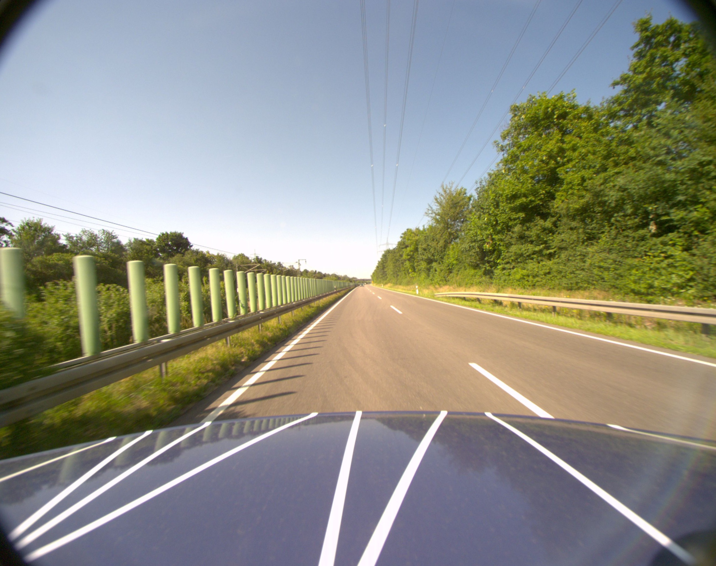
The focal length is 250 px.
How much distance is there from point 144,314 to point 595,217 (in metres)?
17.3

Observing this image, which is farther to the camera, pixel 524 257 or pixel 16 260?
pixel 16 260

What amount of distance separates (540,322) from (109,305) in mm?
13168

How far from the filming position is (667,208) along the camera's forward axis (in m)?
8.61

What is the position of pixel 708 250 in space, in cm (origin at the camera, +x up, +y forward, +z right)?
(103, 741, 1029)

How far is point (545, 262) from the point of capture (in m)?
14.2

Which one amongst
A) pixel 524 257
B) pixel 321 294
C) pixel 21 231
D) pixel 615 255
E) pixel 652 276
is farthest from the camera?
pixel 21 231

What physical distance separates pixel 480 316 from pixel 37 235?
48408mm

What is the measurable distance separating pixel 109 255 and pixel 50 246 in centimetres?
593

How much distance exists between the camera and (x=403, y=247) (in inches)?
1997

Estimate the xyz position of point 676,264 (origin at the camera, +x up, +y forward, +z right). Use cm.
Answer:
(69, 807, 1016)

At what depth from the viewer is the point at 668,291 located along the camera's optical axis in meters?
8.12

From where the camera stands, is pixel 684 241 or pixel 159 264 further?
pixel 159 264

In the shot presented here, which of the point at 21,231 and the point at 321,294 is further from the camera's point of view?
the point at 21,231

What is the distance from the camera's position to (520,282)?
15.7m

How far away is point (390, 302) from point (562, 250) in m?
11.3

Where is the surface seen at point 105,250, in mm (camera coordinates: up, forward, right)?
(5395, 38133, -38473)

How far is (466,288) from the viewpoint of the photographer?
23.6 meters

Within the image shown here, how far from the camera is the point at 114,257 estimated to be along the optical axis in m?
38.5

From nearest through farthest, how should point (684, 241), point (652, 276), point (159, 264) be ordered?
point (684, 241), point (652, 276), point (159, 264)

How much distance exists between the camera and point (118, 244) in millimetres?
43547

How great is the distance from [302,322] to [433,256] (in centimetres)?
2615

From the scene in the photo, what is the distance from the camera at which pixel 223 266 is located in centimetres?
7053
